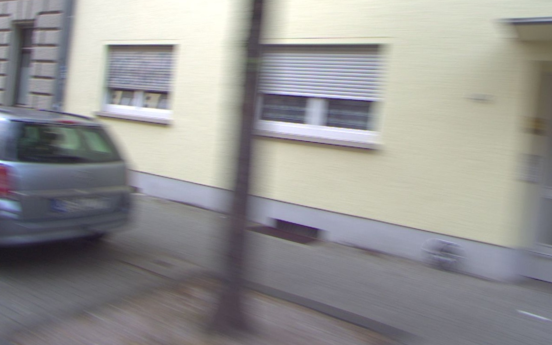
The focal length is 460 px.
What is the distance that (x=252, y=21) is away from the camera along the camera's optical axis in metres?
3.15

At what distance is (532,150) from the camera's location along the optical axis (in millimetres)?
5504

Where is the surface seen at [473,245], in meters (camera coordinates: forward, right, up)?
(5.72, 2.52, -0.90)

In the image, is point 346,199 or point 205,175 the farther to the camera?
point 205,175

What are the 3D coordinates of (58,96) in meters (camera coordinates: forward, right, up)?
(10.82, -4.99, 1.70)

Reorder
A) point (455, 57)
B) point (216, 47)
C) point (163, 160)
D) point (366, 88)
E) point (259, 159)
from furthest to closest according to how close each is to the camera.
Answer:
point (163, 160) → point (216, 47) → point (366, 88) → point (455, 57) → point (259, 159)

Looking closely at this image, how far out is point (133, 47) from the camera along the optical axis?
9.70m

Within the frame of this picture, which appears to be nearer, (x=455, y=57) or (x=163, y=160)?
(x=455, y=57)

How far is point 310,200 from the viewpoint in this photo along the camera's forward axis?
7.11m

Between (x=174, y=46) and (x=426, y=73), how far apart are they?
16.6 ft

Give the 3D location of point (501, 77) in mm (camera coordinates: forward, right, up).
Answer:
(5542, 2845, 1151)

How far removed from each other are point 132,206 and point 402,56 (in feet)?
13.2

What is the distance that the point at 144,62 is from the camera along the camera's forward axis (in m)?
9.48

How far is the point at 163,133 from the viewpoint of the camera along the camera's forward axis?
29.5 feet

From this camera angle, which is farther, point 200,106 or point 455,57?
point 200,106

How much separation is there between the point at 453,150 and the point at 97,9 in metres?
8.26

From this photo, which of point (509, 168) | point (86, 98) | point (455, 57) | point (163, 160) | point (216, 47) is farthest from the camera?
point (86, 98)

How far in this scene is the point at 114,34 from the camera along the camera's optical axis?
9868 mm

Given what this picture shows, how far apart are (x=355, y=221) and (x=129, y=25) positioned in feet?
20.6

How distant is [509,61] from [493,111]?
2.06 ft

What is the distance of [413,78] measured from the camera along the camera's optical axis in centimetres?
618

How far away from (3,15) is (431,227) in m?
12.0

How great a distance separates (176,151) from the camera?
8.79 meters
